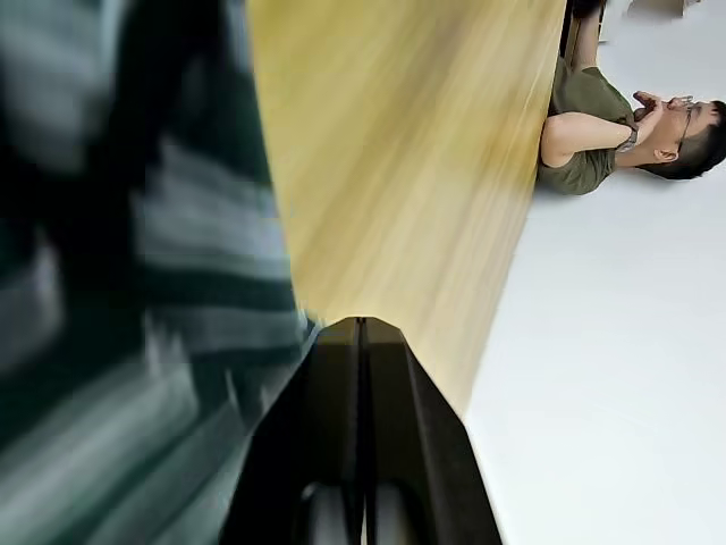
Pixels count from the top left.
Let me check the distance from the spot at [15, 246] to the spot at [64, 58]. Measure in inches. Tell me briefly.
That's roughly 1.5 inches.
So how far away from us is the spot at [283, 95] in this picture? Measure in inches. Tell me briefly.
Looks like 4.7 inches.
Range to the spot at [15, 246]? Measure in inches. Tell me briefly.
It's 2.7 inches away.
